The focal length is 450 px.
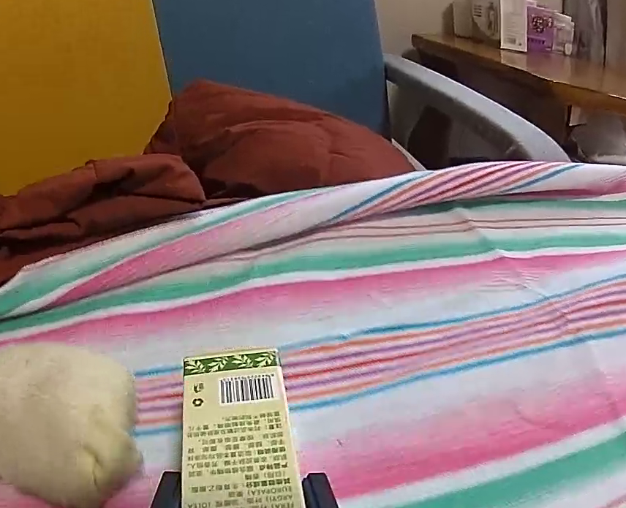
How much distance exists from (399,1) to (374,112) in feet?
1.521

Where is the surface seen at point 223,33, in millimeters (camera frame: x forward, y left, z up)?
(698, 133, 388)

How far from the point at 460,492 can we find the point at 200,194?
212 millimetres

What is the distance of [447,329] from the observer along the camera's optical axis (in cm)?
18.8

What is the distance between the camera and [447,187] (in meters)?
0.267

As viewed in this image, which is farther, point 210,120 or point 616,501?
point 210,120

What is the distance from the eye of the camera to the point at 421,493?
126 mm

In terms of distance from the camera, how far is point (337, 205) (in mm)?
250

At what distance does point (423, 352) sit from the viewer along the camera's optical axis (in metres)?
0.177

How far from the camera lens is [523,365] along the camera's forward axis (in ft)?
0.556

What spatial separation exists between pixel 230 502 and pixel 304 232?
0.569 feet

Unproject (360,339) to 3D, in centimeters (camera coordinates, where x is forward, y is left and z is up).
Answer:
(18.4, -2.0, -3.5)

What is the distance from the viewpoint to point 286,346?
0.182 m

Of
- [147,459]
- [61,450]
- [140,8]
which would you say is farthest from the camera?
[140,8]

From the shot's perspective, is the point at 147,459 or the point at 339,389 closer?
the point at 147,459

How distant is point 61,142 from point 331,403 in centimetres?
75.4

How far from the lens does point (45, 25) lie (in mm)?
626

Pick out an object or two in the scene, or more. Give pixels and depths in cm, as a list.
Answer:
- pale green carton (243, 476): 9.8 cm
- striped bedspread (508, 381): 16.3 cm
- rust-brown blanket (19, 219): 22.2 cm
- wooden desk (545, 67): 71.9 cm
- rolled cream towel (49, 421): 11.0 cm
